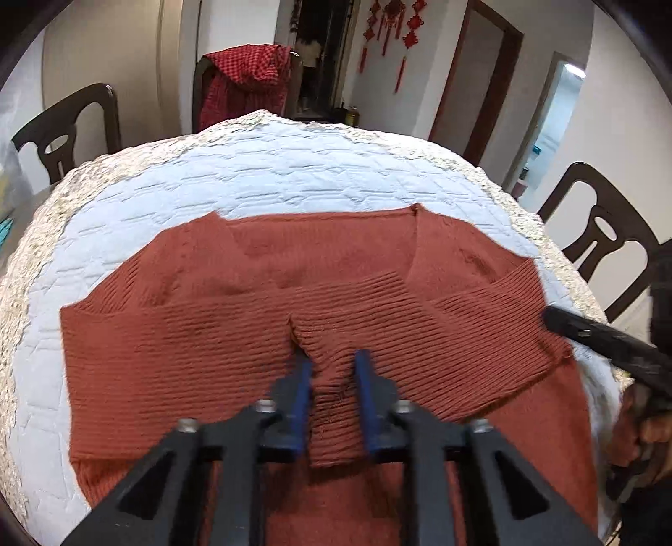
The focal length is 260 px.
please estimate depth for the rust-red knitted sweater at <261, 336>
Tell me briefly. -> Approximately 132 millimeters.
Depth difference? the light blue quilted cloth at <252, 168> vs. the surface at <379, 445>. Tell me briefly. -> Just about 190 millimeters.
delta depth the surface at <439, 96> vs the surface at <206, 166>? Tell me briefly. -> Estimated 1371 millimeters.
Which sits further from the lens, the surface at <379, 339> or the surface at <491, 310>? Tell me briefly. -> The surface at <491, 310> is more distant.
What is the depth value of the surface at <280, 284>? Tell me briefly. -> Looks like 156 millimeters.
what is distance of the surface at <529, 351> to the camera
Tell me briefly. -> It's 142 millimeters away.
